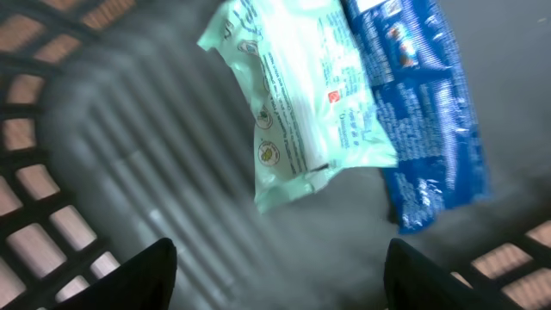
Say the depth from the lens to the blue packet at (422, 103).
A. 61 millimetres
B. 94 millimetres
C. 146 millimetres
C. 146 millimetres
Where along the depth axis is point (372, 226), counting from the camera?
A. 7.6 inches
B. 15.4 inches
A. 7.6 inches
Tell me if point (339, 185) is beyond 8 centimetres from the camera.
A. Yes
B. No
A. Yes
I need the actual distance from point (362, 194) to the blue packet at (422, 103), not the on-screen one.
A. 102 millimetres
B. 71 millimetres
B. 71 millimetres
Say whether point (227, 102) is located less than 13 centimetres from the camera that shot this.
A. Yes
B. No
B. No
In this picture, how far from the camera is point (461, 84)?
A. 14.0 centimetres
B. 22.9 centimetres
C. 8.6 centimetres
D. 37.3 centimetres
A. 14.0 centimetres
